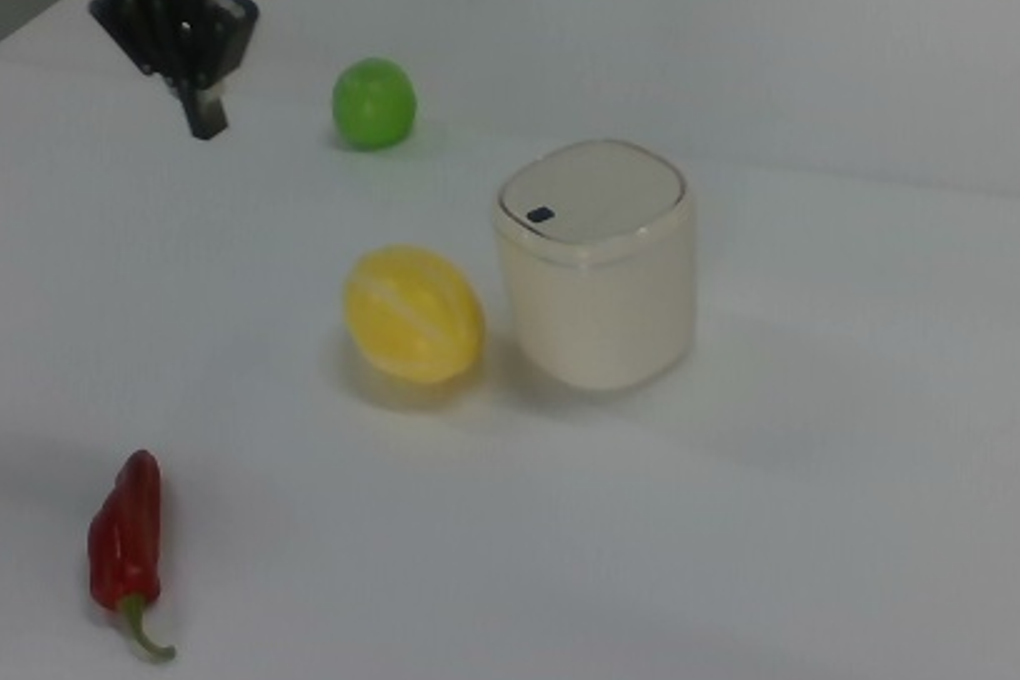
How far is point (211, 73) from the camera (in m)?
0.905
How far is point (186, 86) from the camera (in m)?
0.927
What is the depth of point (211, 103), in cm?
93.3
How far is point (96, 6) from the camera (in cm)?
93.8
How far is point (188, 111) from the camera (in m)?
0.942
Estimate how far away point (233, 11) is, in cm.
87.5
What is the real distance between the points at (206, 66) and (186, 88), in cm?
3.8
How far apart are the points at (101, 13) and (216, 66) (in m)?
0.095
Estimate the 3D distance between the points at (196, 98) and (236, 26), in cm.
7.6
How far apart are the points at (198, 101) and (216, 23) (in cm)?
7.4
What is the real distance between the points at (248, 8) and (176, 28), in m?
0.049
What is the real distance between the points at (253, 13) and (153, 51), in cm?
7.6
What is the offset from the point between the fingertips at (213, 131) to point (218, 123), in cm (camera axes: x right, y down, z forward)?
0.6, -0.4, -1.7
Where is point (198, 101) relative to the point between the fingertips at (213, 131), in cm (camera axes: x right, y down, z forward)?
-0.5, -1.7, -2.4
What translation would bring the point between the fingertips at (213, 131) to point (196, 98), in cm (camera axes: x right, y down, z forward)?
-0.7, -1.9, -2.6
